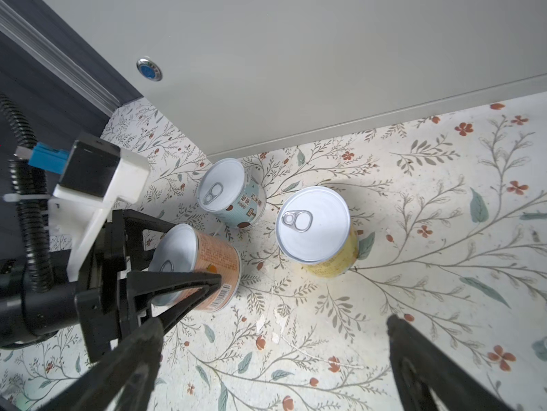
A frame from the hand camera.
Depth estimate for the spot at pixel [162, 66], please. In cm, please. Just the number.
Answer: 26.8
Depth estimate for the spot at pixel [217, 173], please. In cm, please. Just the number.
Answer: 31.7
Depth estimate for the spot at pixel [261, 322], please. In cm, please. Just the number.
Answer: 26.7
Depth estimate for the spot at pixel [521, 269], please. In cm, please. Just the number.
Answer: 18.9
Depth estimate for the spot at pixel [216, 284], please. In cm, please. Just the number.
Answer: 21.8
